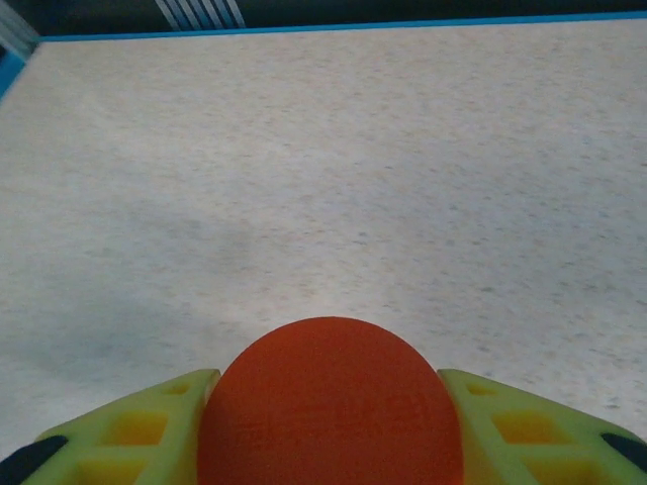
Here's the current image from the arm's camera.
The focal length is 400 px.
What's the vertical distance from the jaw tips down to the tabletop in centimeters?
20.7 centimeters

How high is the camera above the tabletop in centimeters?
30.3 centimeters

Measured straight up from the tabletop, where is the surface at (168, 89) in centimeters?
0.0 centimeters

